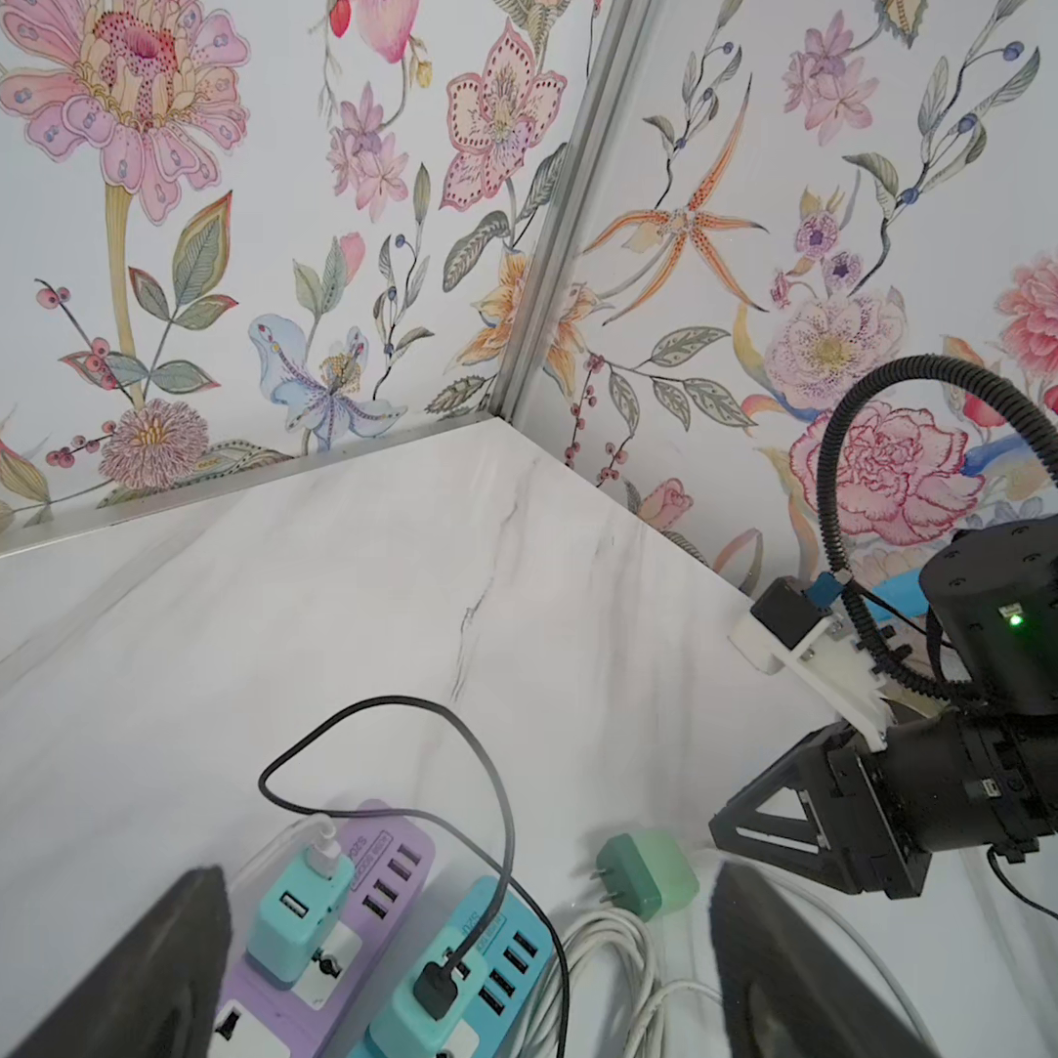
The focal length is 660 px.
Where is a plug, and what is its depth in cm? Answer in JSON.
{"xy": [302, 905], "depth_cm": 27.0}
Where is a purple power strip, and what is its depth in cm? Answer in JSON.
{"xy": [276, 1023], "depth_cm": 27.3}
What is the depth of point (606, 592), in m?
0.618
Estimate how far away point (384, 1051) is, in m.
0.259
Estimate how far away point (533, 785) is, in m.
0.432
